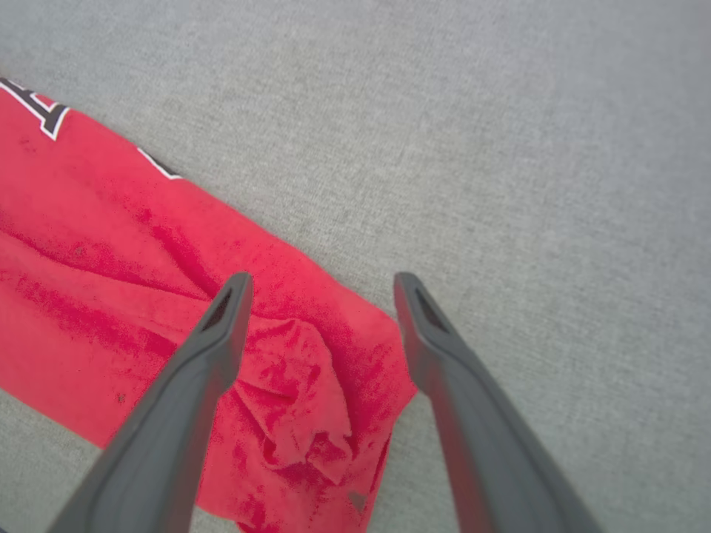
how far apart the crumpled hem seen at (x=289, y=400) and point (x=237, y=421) 0.026 metres
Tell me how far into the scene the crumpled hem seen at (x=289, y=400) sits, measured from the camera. 0.151 metres
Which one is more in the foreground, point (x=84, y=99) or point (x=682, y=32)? Point (x=84, y=99)
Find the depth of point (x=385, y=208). 0.185 metres
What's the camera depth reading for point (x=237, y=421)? 0.153 metres
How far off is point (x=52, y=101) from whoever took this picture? 0.192 metres
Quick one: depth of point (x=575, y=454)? 0.160 metres
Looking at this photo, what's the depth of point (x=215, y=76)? 0.206 metres
